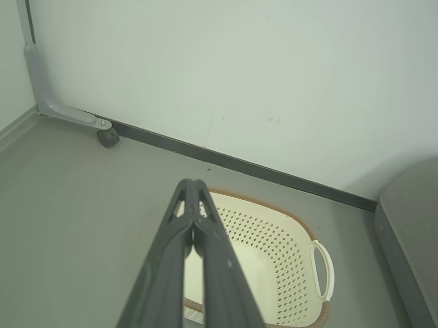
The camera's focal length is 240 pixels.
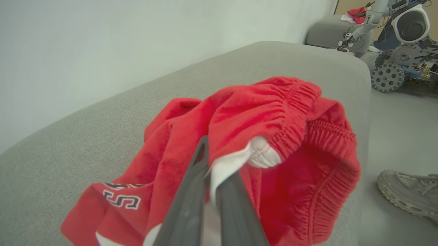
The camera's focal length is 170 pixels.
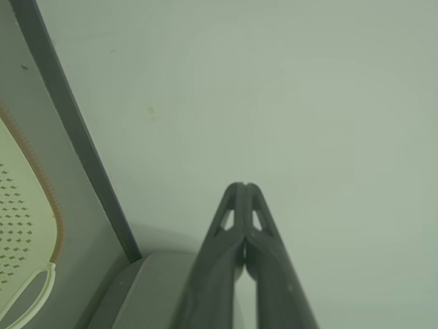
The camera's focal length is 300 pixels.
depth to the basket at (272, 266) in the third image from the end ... 56.9 cm
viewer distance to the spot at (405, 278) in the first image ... 59.3 cm
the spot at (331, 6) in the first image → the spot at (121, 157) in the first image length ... 62.1 cm
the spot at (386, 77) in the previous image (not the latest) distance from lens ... 101.1 cm
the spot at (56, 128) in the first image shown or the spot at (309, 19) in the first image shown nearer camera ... the spot at (309, 19) in the first image shown
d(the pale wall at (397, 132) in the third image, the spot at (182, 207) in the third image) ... 35.8 cm
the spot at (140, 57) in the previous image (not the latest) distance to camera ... 42.1 cm
